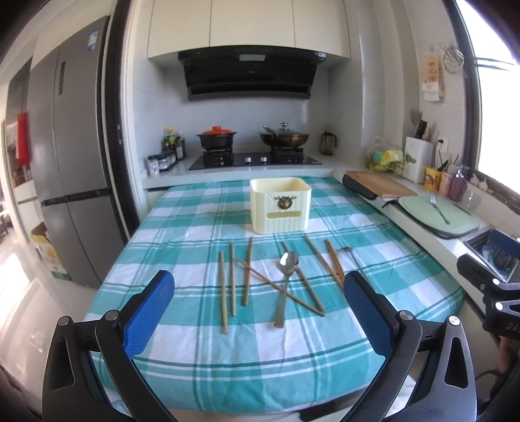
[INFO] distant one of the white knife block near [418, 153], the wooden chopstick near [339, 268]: The white knife block
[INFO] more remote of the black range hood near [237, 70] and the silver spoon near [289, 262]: The black range hood
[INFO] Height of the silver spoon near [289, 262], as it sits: 2 cm
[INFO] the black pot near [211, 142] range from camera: 111 cm
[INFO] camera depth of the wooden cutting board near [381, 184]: 73 cm
